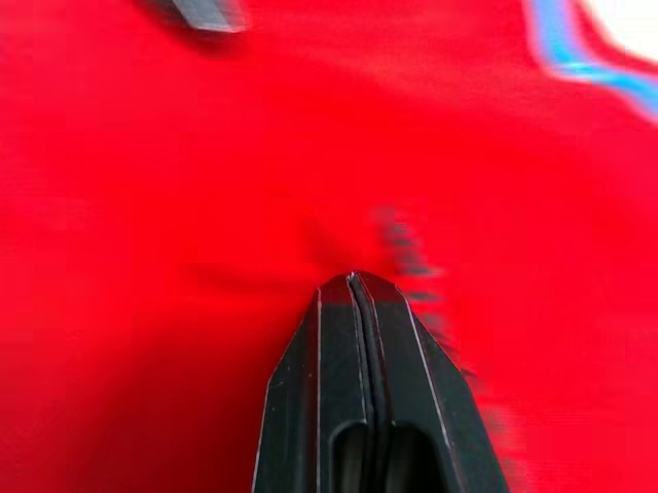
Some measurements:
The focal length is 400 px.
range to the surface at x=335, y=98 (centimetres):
11.6
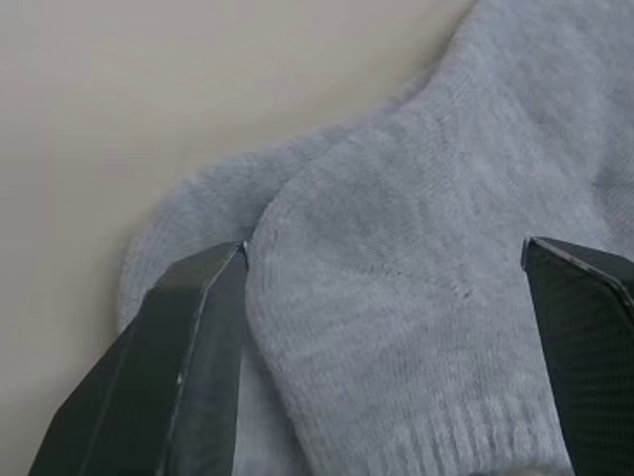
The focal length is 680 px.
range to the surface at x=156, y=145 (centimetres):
11.6
